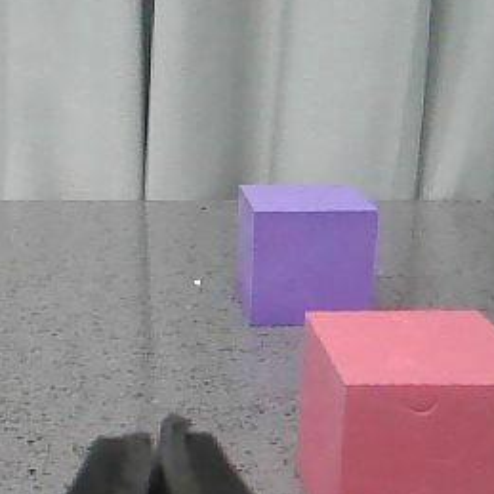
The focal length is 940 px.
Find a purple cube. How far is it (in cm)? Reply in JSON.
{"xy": [304, 252], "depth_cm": 46.3}
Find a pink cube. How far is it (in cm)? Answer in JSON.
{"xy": [422, 433], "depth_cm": 27.4}
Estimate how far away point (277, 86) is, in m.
0.70
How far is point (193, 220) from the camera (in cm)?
66.7
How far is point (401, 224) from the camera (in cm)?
66.1
